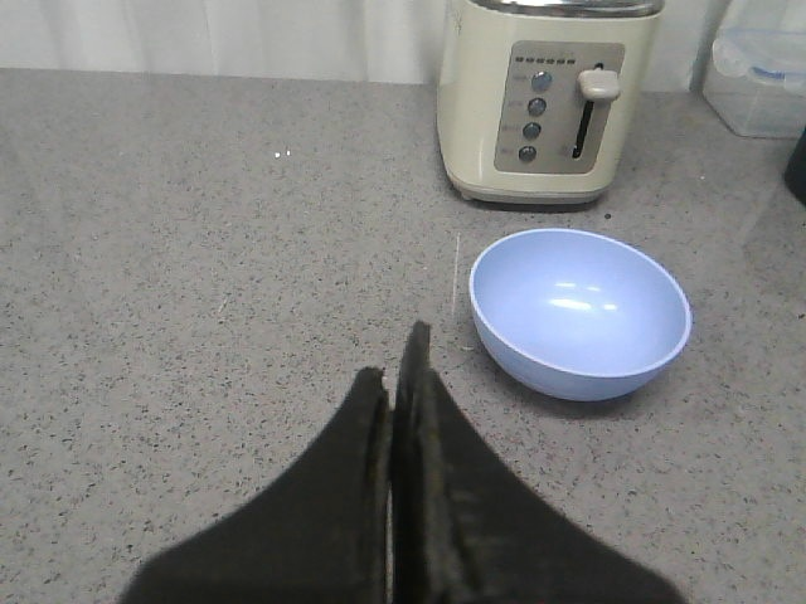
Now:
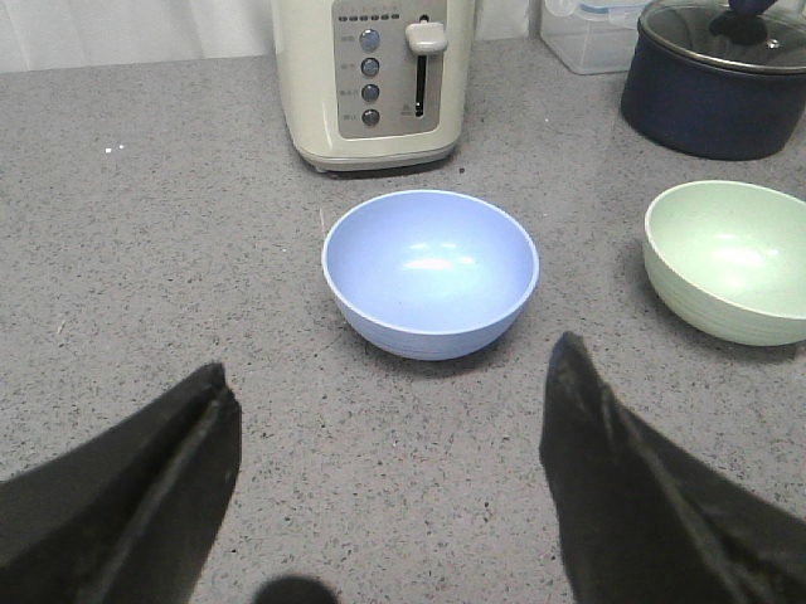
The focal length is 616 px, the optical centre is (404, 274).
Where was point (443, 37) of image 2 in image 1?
[617, 85]
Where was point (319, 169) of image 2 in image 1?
[465, 196]
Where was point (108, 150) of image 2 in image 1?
[277, 154]
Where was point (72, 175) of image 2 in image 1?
[244, 173]
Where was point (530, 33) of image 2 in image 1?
[692, 89]
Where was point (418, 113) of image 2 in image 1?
[575, 156]
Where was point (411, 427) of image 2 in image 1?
[534, 461]
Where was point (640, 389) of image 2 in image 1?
[783, 470]
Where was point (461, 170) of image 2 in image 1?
[607, 216]
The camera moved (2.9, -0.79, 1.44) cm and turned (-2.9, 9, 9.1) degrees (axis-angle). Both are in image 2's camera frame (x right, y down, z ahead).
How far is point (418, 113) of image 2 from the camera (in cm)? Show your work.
Match in image 1: (575, 156)
Lens distortion: small
Without the rotation = (575, 156) rotated by (2.9, -9, -9.1) degrees = (453, 110)
Shift in x = 453 - 418 = 35 px
Pixels from centre = 453 - 404 = 49 px
Depth = (focal length · move right - pixels from centre · move ahead) / shift = (616 · 2.9 - 49 · 1.44) / 35 = (1786.4 - 70.56) / 35 = 1715.84 / 35 = 49.0 cm
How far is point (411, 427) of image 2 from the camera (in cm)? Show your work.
Match in image 1: (534, 461)
Lens distortion: small
Without the rotation = (534, 461) rotated by (2.9, -9, -9.1) degrees = (459, 409)
Shift in x = 459 - 411 = 48 px
Pixels from centre = 459 - 404 = 55 px
Depth = (focal length · move right - pixels from centre · move ahead) / shift = (616 · 2.9 - 55 · 1.44) / 48 = (1786.4 - 79.2) / 48 = 1707.2 / 48 = 35.6 cm
